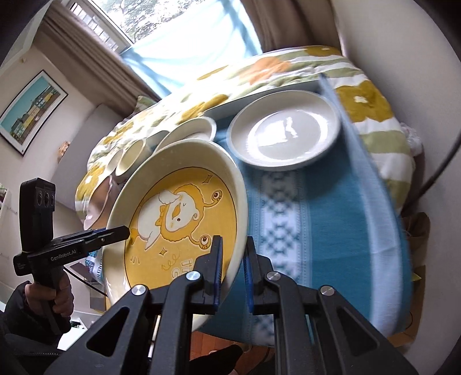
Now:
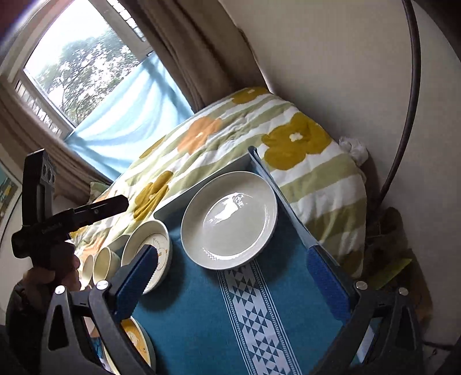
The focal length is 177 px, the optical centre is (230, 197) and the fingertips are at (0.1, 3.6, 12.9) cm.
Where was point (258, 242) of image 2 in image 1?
[308, 153]
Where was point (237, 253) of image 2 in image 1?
[282, 159]
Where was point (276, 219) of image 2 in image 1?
[334, 140]
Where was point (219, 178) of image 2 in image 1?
[282, 93]
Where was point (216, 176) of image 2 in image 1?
[279, 91]
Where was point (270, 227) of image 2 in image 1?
[326, 143]
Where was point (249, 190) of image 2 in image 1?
[310, 110]
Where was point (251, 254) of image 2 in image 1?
[297, 161]
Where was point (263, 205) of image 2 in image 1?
[323, 124]
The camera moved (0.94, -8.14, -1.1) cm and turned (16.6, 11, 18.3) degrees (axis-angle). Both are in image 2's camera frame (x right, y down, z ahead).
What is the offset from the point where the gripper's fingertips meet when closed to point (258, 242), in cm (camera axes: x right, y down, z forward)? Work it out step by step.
Same point in image 1: (308, 153)
Lens distortion: too large to triangulate
Estimated depth ~ 24.7 cm
Right of the camera ~ 3.9 cm
Down from the camera ~ 6.5 cm
From the fingertips = (right, down, depth) - fingertips = (3.9, 6.5, 24.7) - (0.1, 3.6, 12.9) = (3.8, 2.9, 11.8) cm
If I closed now, would that point be between the fingertips? no
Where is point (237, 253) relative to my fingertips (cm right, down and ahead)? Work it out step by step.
Same point in image 1: (282, 159)
Lens distortion: too large to triangulate
Estimated depth ~ 26.5 cm
Right of the camera ~ 1.0 cm
Down from the camera ~ 8.8 cm
From the fingertips = (right, down, depth) - fingertips = (1.0, 8.8, 26.5) - (0.1, 3.6, 12.9) = (0.9, 5.2, 13.6) cm
If I closed now, would that point be between the fingertips? no
